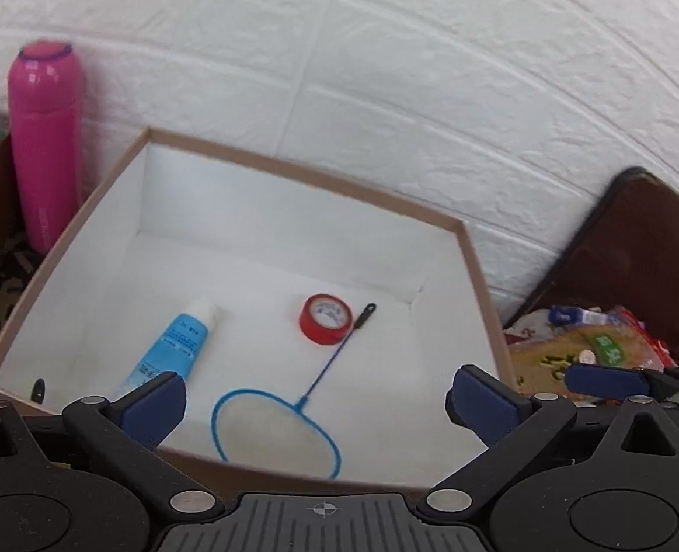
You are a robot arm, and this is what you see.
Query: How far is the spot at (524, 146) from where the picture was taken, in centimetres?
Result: 35.5
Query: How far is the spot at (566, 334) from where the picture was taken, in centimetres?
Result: 38.7
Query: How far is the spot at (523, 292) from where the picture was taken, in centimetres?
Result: 48.1
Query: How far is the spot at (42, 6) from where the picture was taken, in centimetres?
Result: 24.1
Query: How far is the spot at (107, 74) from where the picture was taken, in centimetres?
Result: 29.4
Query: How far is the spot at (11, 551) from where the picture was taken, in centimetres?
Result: 4.0
